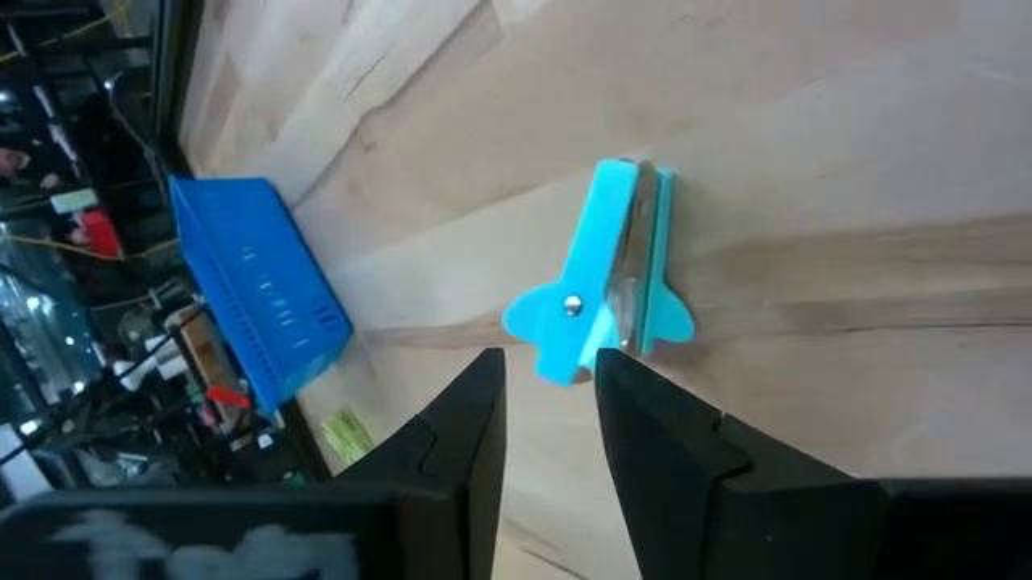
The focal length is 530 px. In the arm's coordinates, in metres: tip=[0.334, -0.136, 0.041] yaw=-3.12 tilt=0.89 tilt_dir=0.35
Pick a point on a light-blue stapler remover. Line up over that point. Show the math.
Light-blue stapler remover: at (605, 276)
Going straight down, the gripper lands at: (707, 284)
Error right in the picture ≈ -0.010 m
Error up in the picture ≈ 0.011 m
Picture right, in the arm's axes = (cos(yaw), sin(yaw)) = (cos(-3.12), sin(-3.12)) = (-1.000, -0.022)
Picture up, in the arm's axes = (-sin(yaw), cos(yaw)) = (0.022, -1.000)
Move = error right · picture right + error up · picture up = -0.010 · (-1.000, -0.022) + 0.011 · (0.022, -1.000) = (0.010, -0.011) m
Goal = tip + move = (0.334, -0.136) + (0.010, -0.011) = (0.344, -0.147) m
Length of the move = √(0.010² + (-0.011)²) = 0.015 m
Lined up already (within 0.02 m)? 0.015 < 0.02, so yes
